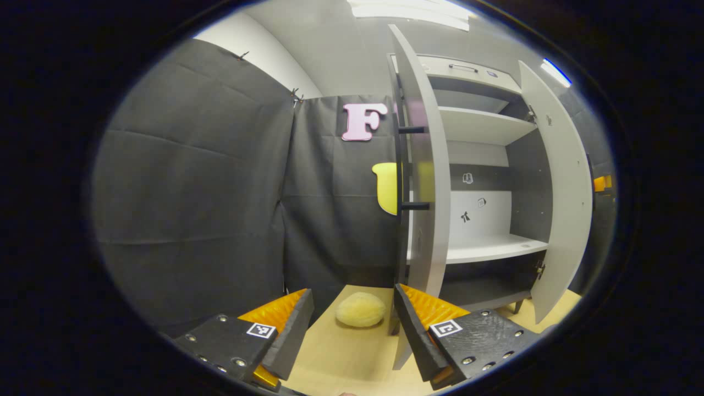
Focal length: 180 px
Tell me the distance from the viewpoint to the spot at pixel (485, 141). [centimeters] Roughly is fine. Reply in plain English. The range from the camera to the spot at pixel (485, 141) is 54 cm.
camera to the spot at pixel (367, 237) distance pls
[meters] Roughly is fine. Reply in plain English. The estimated depth of the spot at pixel (367, 237) from the camera is 0.85 m.
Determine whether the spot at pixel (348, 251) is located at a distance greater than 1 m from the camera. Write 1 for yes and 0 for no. 0
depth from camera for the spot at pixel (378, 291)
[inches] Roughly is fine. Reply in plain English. Seen from the camera, the spot at pixel (378, 291) lies at a depth of 31 in.
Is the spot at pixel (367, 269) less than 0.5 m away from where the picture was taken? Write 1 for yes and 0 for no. 0
